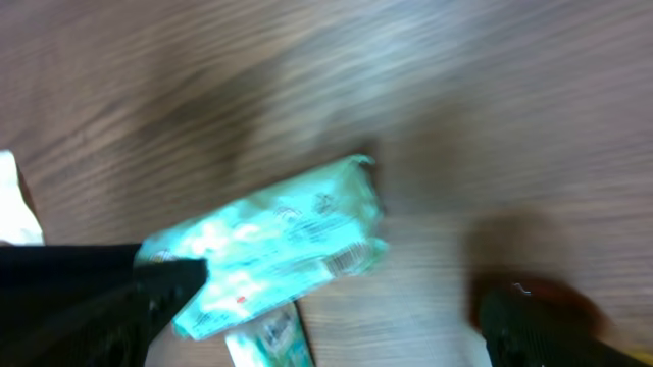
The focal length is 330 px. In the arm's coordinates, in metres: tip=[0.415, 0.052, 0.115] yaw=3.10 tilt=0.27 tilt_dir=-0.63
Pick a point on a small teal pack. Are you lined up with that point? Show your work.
Small teal pack: pixel (289, 239)
Going straight down, the gripper lands at: (357, 212)
Gap right in the image ≈ -0.029 m
Gap up in the image ≈ -0.008 m
Image right, in the arm's axes = (cos(yaw), sin(yaw)) = (cos(3.10), sin(3.10)) = (-0.999, 0.042)
Image up, in the arm's axes = (-sin(yaw), cos(yaw)) = (-0.042, -0.999)
Move = gap right × image right + gap up × image up = -0.029 × (-0.999, 0.042) + (-0.008) × (-0.042, -0.999) = (0.029, 0.007) m
Target = tip + move = (0.415, 0.052) + (0.029, 0.007) = (0.444, 0.059) m
Length of the move = √(0.029² + 0.007²) = 0.030 m
Lined up (within 0.02 m)? 0.030 ≥ 0.02, so no
